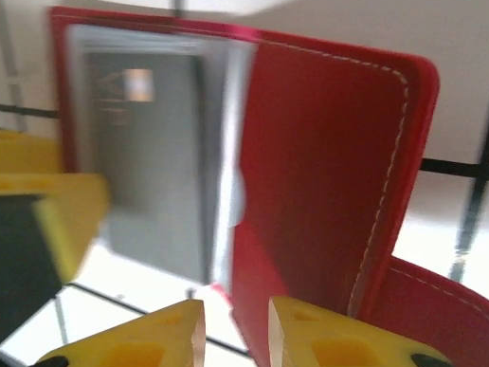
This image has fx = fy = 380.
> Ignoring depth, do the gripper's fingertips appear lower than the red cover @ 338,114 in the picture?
Yes.
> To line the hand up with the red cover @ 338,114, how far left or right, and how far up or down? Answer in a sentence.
The offset is 1.1 in to the right and 1.7 in up.
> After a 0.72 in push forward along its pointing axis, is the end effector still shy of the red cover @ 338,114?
Yes.
